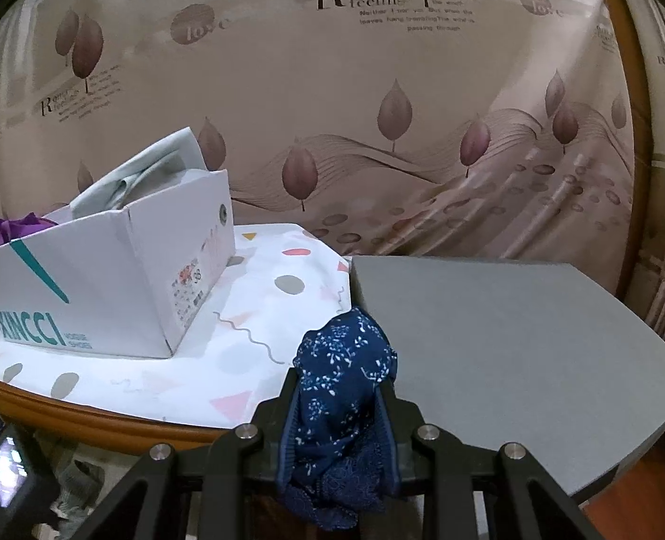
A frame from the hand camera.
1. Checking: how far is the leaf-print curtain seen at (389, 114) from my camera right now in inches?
15.3in
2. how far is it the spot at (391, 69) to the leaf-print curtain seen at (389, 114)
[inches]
2.9in
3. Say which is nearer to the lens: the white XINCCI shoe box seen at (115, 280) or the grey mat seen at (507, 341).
the white XINCCI shoe box
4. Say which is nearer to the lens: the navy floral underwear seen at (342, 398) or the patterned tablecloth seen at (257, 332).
the navy floral underwear
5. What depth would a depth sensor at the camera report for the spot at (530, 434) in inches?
5.9in
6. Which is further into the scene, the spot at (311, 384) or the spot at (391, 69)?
the spot at (391, 69)
